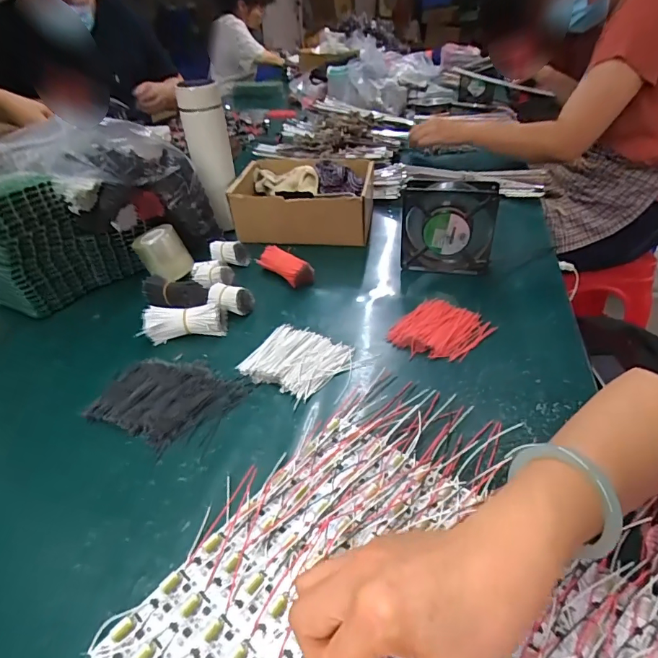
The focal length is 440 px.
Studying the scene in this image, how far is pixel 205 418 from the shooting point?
41.8 centimetres

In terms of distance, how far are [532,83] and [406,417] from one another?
1074mm

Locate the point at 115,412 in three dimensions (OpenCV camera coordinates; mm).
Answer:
(-205, 80, 420)

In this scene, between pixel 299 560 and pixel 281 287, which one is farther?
pixel 281 287

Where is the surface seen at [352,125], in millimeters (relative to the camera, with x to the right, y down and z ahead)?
(54, -469, 1007)

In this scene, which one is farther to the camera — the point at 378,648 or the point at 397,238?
the point at 397,238

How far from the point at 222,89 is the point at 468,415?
2100mm

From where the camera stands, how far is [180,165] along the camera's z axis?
24.25 inches

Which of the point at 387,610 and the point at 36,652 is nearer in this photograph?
the point at 387,610

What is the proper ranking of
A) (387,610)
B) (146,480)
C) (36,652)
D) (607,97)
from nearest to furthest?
(387,610) → (36,652) → (146,480) → (607,97)

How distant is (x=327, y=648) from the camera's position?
0.717 feet

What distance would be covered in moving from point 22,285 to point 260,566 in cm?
45.4

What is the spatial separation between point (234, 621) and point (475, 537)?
0.528ft

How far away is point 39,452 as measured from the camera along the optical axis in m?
0.388

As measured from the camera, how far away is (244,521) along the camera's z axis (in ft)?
1.082

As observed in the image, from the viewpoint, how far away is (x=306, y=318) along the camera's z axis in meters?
0.544

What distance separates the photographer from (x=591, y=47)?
106.1 cm

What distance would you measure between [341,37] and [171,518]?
1833 millimetres

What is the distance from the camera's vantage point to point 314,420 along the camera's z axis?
411mm

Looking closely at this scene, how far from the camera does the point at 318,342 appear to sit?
49.6 cm

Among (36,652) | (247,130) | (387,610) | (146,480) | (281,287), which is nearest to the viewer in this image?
(387,610)

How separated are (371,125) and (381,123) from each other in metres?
0.069

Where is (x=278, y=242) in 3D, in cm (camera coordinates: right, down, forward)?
(-8.3, -14.0, 71.2)
